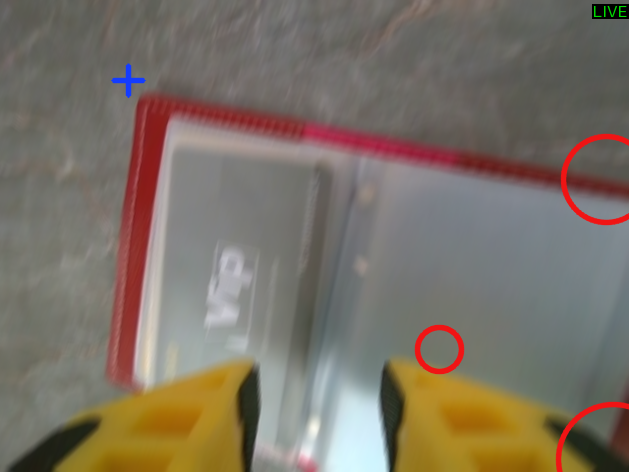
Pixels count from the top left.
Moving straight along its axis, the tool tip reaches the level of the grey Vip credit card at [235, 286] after 2.9 cm.
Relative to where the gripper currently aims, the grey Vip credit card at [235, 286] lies 2.6 cm left and 0.7 cm up.
